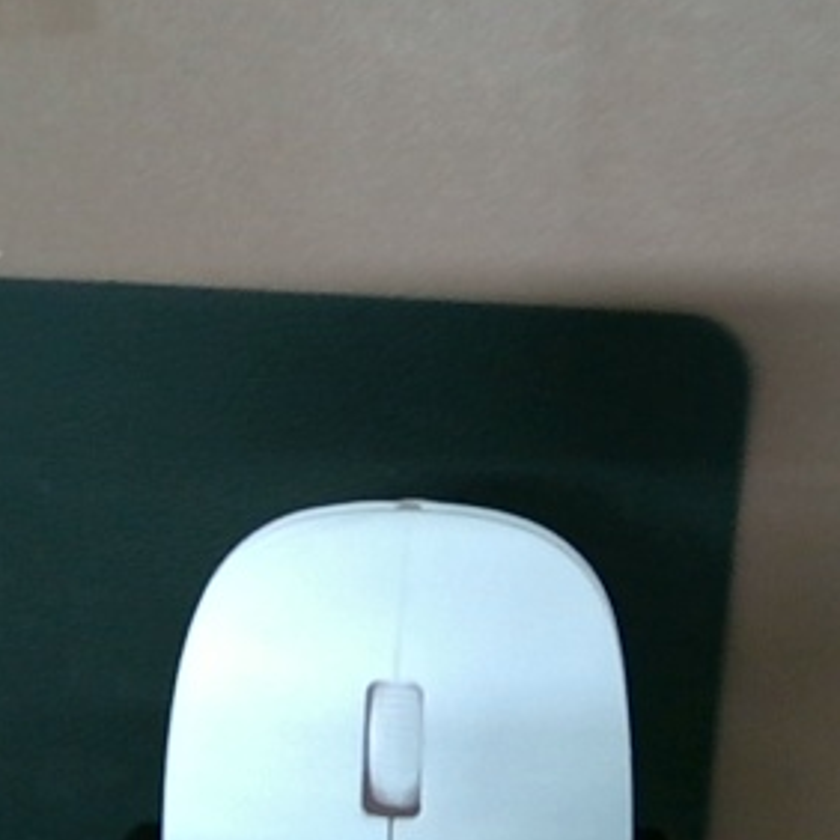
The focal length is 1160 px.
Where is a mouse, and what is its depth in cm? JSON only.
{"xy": [397, 770], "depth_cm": 13.7}
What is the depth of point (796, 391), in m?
0.19
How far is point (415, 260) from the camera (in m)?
0.19
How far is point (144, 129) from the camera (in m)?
0.19
